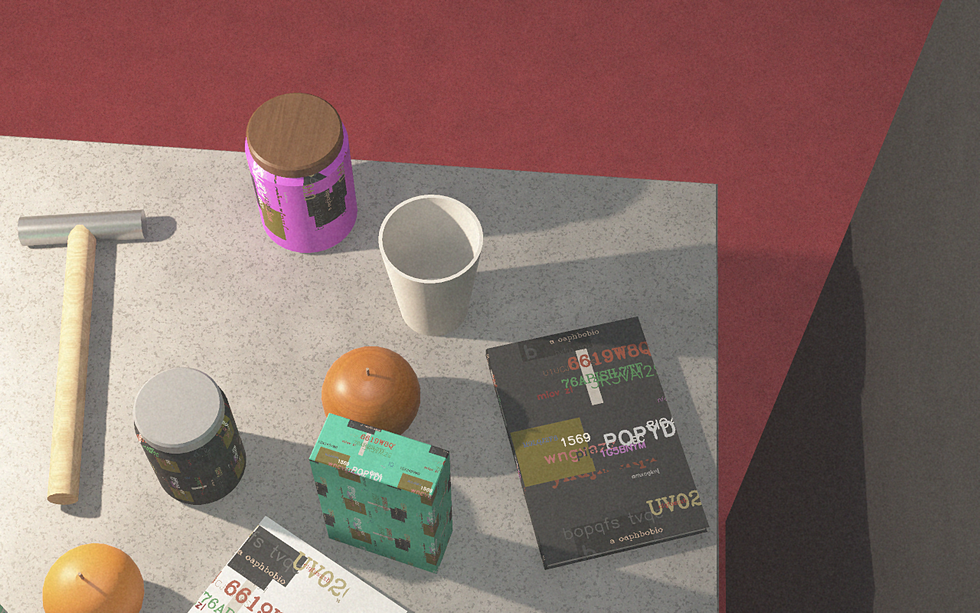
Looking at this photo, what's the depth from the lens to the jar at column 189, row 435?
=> 108.6 centimeters.
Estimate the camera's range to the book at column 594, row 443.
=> 120.0 centimeters.
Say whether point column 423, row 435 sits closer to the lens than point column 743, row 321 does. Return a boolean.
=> True
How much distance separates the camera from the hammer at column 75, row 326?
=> 123.6 centimeters.
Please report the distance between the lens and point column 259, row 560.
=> 113.7 centimeters.
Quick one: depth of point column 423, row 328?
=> 124.9 centimeters.
